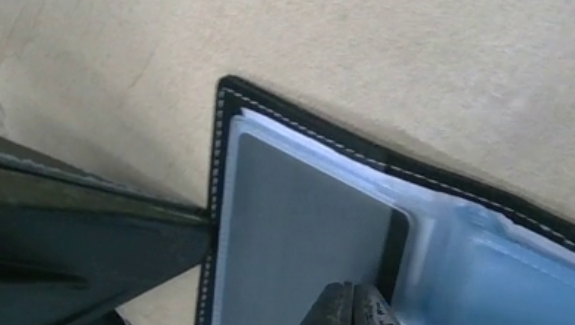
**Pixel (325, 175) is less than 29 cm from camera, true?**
Yes.

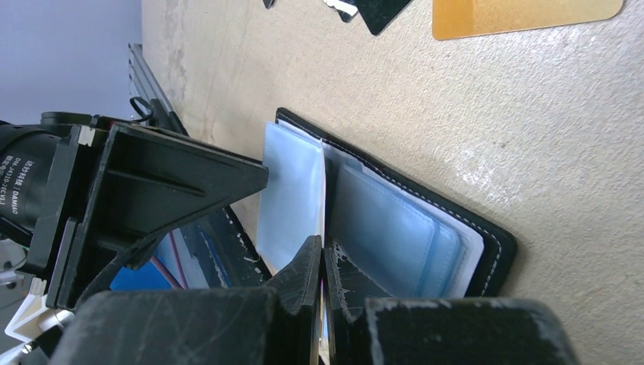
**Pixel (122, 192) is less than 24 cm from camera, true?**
Yes.

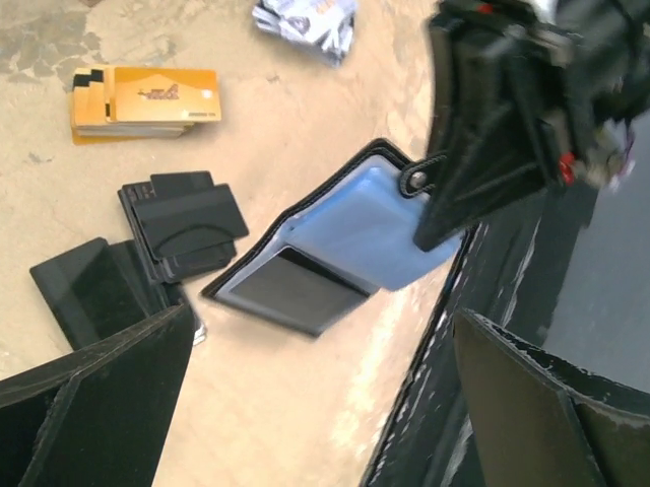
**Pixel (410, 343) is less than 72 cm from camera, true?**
Yes.

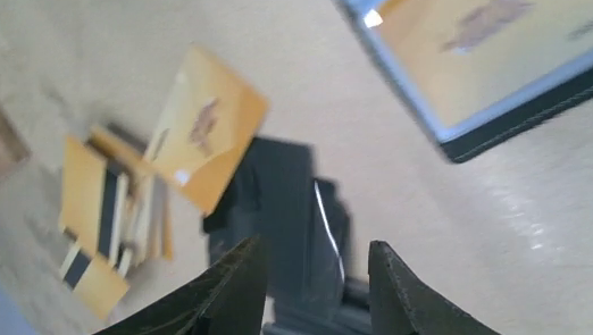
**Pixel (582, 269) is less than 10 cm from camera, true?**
No.

